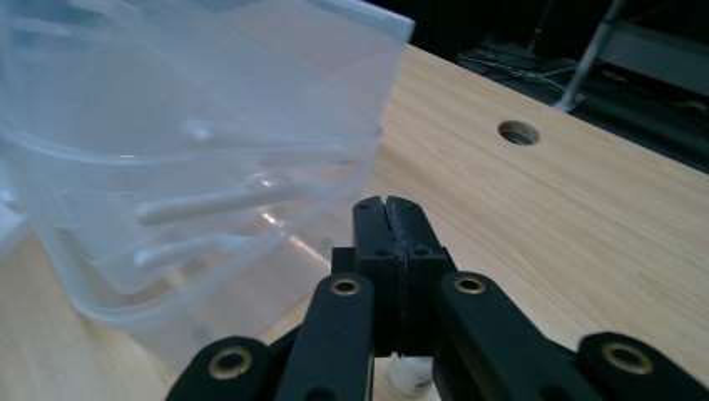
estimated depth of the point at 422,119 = 44.9 centimeters
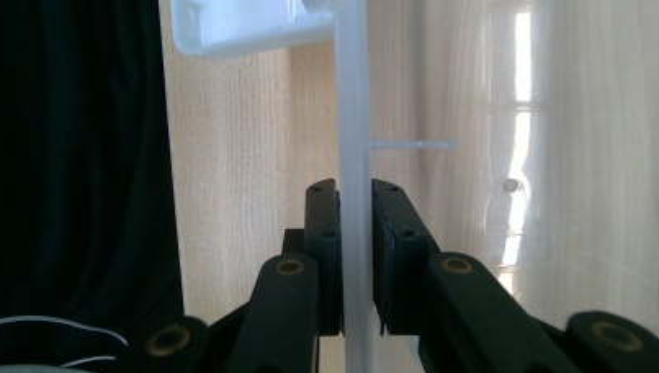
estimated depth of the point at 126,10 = 16.9 centimeters
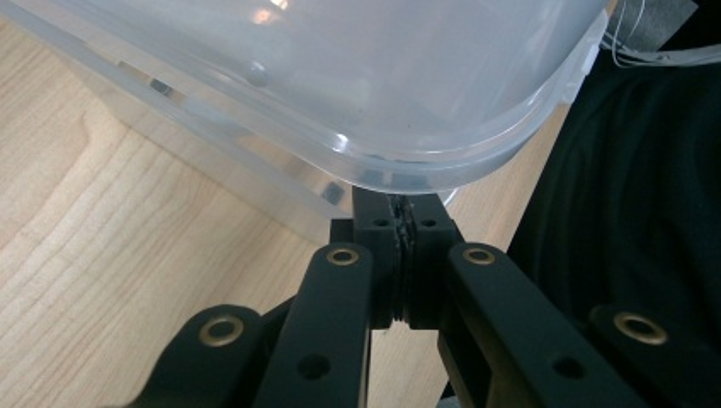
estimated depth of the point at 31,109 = 19.9 centimeters
